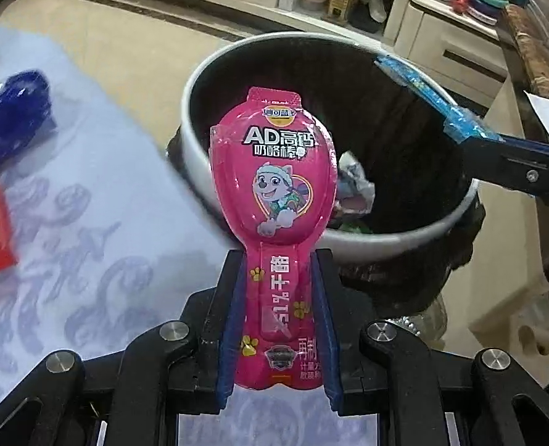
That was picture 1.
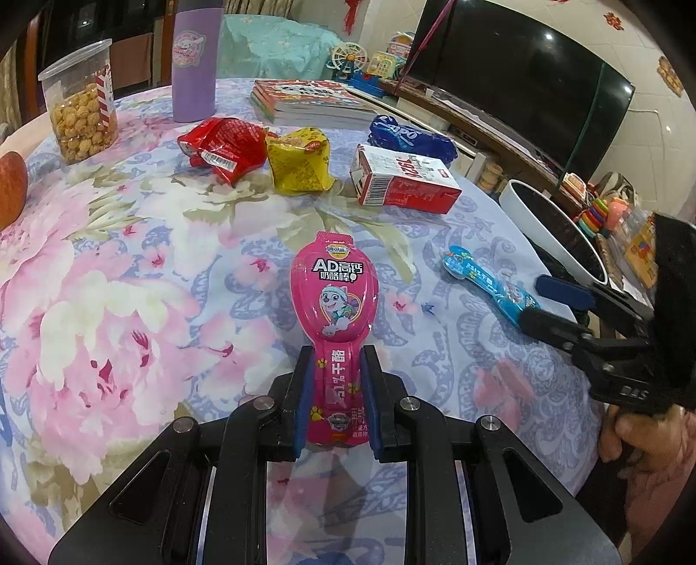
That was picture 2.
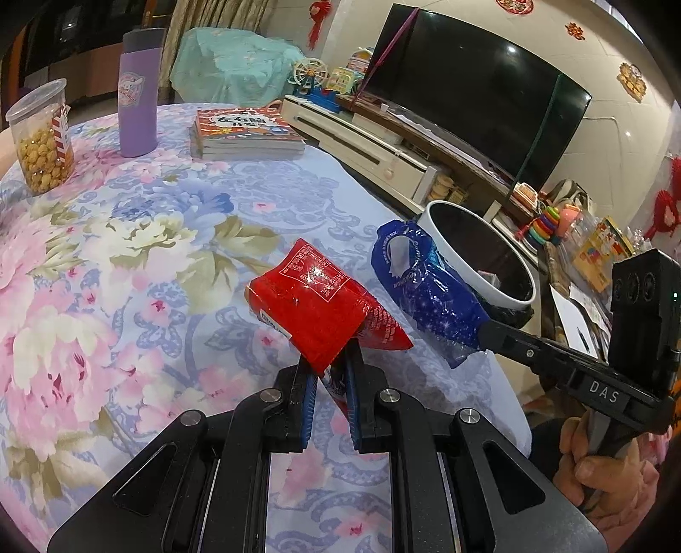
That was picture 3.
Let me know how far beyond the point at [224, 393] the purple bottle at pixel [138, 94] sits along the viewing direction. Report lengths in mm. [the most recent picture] 68
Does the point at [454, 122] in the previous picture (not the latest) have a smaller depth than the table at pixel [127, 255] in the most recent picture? No
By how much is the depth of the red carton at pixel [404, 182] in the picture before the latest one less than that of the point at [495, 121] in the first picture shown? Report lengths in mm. 552
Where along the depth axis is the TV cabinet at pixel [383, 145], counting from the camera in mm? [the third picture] 1243
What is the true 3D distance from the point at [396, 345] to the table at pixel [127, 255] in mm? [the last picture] 213
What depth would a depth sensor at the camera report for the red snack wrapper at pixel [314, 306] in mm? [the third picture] 101
